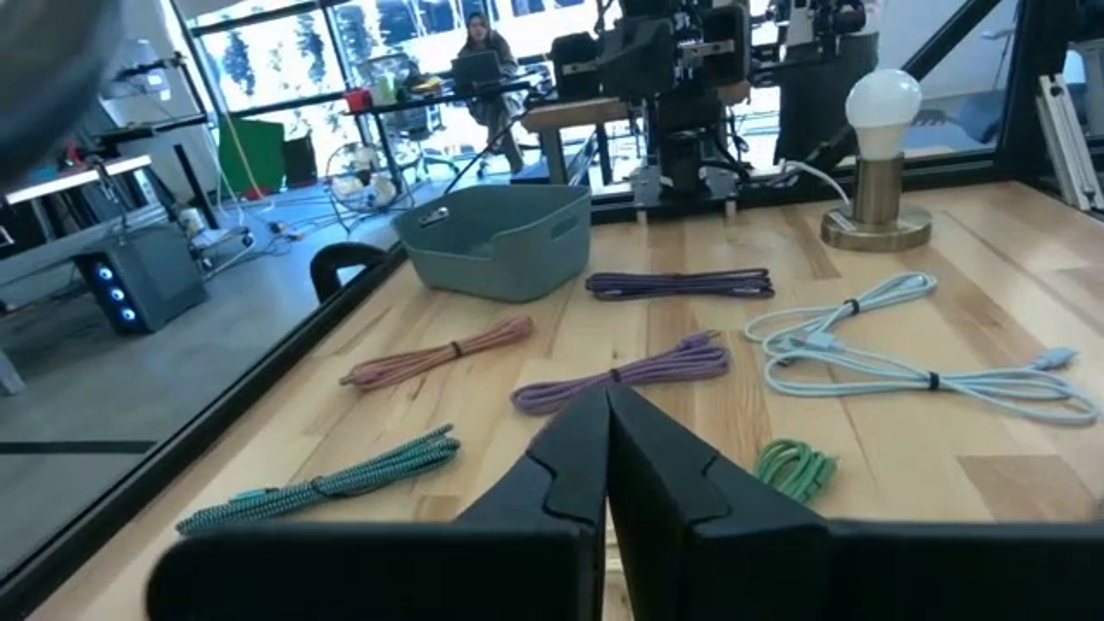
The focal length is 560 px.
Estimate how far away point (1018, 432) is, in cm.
29.4
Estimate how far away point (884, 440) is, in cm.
30.6
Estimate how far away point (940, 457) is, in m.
0.288
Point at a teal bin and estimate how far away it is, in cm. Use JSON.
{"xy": [495, 240], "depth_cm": 51.2}
